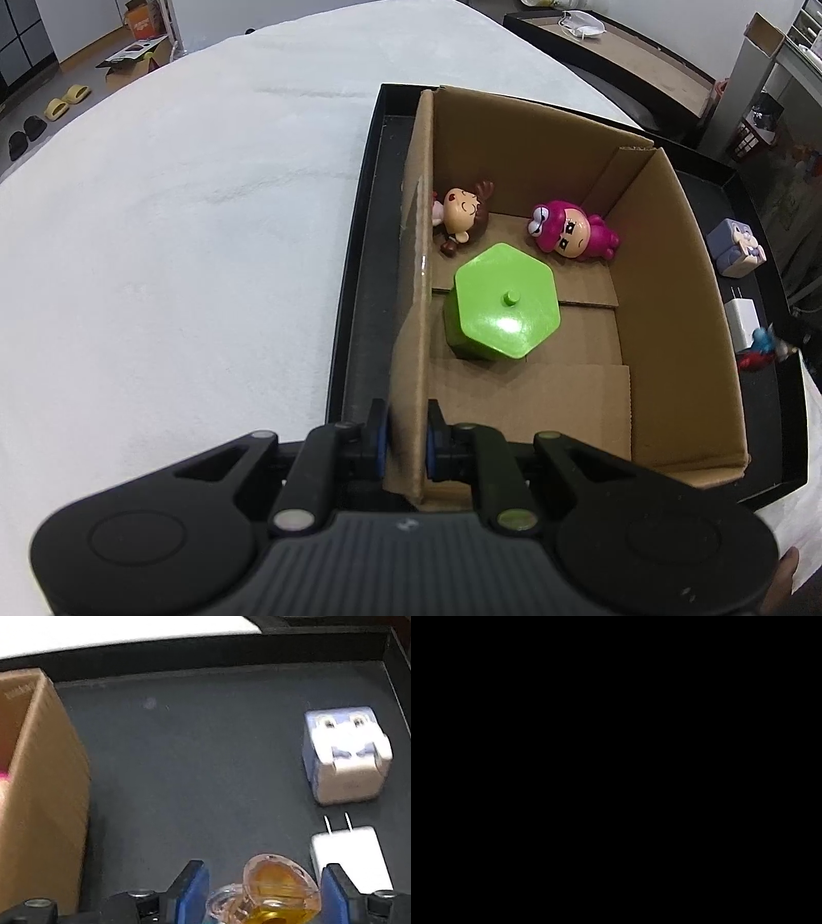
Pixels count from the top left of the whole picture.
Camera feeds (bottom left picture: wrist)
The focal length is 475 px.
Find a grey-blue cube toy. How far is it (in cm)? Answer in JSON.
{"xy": [347, 756], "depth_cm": 24.9}
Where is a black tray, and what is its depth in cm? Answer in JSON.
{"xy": [188, 734], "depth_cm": 31.0}
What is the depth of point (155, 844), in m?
0.258
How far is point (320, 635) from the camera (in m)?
0.336
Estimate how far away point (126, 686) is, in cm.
33.9
